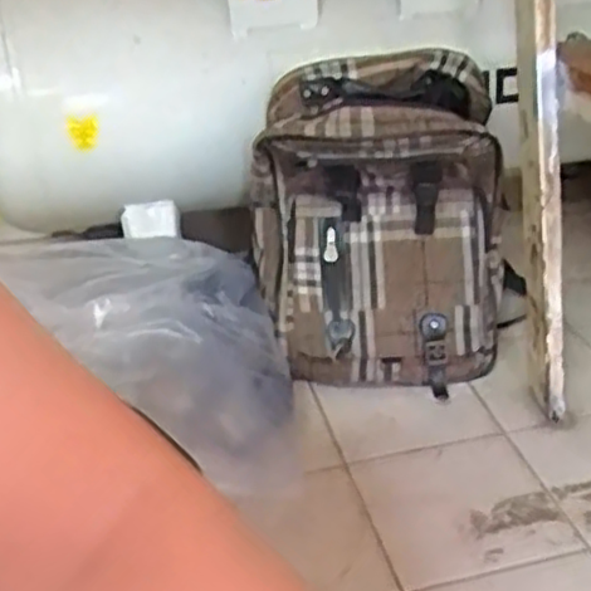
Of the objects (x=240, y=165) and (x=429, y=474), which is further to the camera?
(x=240, y=165)

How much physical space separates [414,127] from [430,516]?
0.412 meters

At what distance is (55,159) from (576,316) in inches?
30.06

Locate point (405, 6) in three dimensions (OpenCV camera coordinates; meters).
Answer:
(0.142, -0.370, 1.090)

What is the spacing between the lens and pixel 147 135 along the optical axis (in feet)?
3.541

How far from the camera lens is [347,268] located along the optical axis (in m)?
1.046

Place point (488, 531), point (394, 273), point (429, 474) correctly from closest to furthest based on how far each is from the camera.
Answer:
1. point (488, 531)
2. point (429, 474)
3. point (394, 273)

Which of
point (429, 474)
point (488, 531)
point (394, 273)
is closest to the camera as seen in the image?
point (488, 531)

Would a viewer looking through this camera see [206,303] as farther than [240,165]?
No

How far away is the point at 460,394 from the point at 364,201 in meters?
0.271

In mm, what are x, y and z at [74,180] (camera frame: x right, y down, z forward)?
(-274, -142, 1073)

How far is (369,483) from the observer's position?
0.935 m

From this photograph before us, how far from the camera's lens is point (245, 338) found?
967 mm

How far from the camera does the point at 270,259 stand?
108.3cm

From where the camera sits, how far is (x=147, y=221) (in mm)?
1135

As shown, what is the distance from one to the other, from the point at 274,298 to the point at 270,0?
363 mm

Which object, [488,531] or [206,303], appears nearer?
[488,531]

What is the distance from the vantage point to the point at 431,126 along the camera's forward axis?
2.935 feet

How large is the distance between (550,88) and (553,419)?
0.387 meters

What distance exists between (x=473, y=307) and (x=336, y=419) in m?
0.221

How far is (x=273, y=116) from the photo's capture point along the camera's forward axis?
1.016 m

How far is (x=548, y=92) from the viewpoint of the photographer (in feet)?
2.895

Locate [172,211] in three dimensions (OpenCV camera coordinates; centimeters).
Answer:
(-16.4, -11.2, 114.8)
